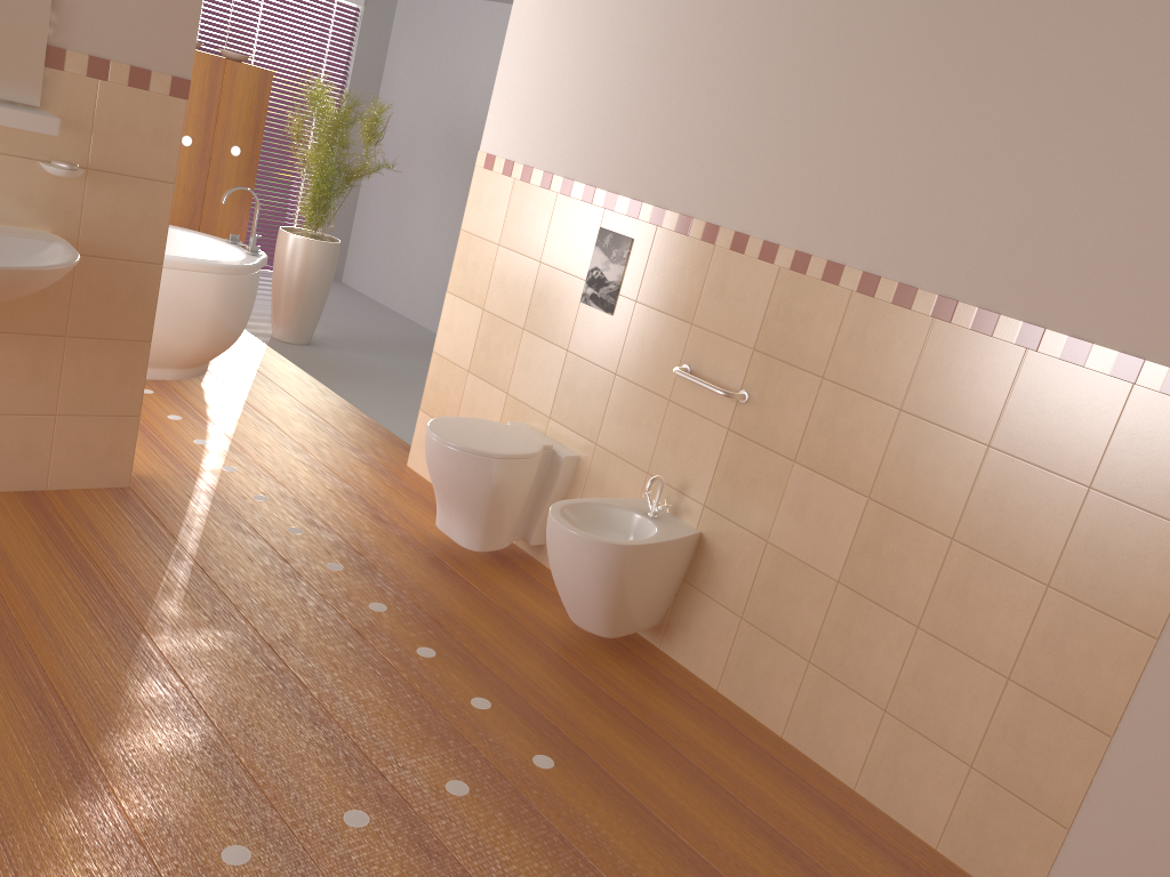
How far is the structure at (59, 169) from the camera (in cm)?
299.8
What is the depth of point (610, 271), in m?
3.605
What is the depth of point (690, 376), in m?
3.216
